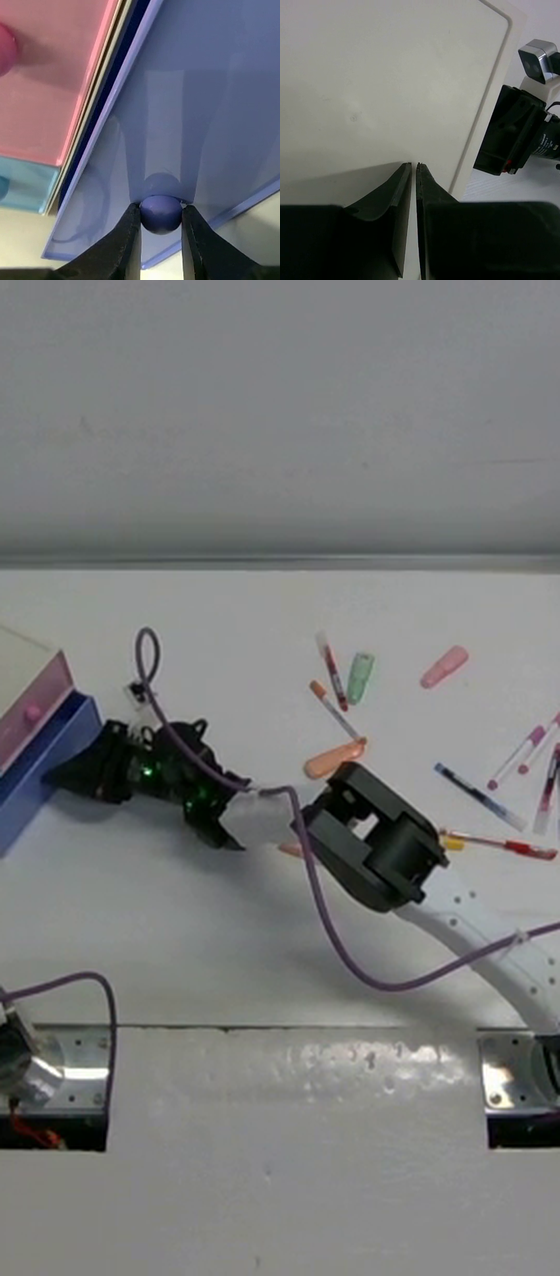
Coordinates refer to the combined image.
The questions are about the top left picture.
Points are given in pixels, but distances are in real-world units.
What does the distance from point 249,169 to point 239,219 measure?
0.04 m

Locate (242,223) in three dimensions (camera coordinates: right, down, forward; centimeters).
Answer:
(4.7, 3.9, 14.2)

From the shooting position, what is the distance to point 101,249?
9.2 cm

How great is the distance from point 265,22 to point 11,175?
16.4cm

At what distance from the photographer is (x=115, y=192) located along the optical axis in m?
0.14

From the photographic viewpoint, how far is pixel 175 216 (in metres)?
0.14

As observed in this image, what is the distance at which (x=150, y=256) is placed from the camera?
21.4 centimetres

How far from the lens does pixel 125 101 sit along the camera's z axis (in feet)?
0.31

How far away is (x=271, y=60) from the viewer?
0.08 meters

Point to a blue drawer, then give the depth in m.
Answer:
(269,71), 0.081 m

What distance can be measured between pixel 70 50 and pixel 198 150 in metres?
0.06

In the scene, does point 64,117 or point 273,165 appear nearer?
point 273,165

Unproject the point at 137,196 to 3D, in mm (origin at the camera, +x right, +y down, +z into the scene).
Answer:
(-1, 25, 140)

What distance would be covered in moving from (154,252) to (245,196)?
9.4 cm

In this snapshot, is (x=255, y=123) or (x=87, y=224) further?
(x=87, y=224)

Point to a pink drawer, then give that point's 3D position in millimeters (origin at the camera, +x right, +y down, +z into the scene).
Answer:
[24, 87], at (-44, -20, 128)

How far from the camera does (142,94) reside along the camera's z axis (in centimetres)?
9.2

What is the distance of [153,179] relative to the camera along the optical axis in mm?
127

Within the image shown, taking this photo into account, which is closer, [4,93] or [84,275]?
[84,275]
